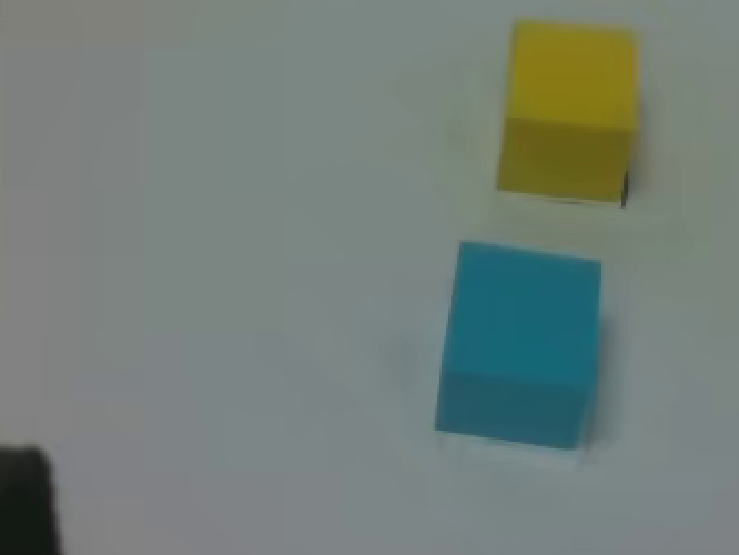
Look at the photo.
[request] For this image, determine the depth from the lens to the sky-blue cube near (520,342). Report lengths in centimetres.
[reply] 36.3 centimetres
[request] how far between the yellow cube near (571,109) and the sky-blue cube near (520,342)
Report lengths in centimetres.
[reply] 8.3 centimetres
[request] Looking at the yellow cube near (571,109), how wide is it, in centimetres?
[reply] 4.1 centimetres
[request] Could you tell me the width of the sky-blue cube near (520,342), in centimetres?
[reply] 4.0 centimetres
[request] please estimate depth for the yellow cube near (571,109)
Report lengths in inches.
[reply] 16.2 inches
